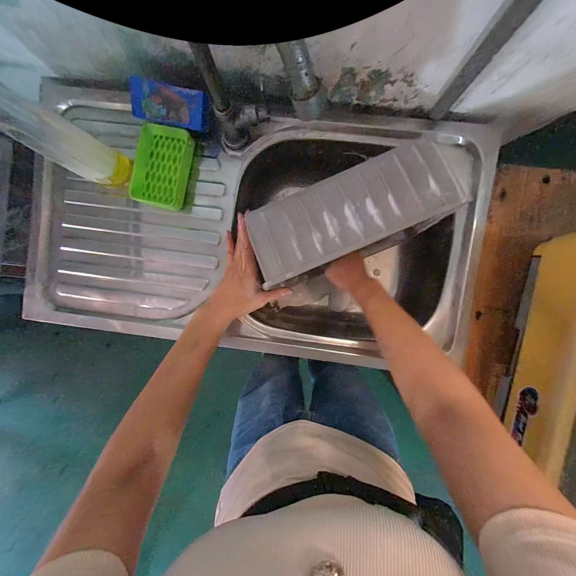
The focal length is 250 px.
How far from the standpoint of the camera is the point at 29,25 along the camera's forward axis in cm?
33.3

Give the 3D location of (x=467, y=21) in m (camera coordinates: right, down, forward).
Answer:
(0.193, -0.286, 0.269)

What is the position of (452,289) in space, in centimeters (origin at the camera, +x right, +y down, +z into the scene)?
(26.5, 0.3, 40.3)

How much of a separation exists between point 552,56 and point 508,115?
8.3cm

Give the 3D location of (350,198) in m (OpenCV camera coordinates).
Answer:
(0.084, -0.119, 0.332)

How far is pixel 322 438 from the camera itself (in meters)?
0.359

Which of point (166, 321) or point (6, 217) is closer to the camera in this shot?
point (166, 321)

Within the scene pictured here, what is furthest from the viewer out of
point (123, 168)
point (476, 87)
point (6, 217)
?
point (6, 217)

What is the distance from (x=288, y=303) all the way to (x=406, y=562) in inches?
16.37

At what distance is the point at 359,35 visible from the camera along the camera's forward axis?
30.2 cm

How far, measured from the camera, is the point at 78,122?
0.414 meters

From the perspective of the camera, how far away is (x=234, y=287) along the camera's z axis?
35.9 cm

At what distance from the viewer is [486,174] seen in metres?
0.386

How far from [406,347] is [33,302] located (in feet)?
2.012

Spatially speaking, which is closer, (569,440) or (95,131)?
(569,440)

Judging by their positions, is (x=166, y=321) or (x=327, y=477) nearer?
(x=327, y=477)

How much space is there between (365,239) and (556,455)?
35.5cm

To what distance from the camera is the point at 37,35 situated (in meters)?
0.349

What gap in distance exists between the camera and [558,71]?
307 millimetres

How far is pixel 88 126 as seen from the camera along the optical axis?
420 mm

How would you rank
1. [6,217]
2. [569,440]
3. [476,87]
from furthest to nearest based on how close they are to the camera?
[6,217] > [476,87] > [569,440]

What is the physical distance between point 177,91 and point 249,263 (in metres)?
0.268

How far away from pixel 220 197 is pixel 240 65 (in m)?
0.174
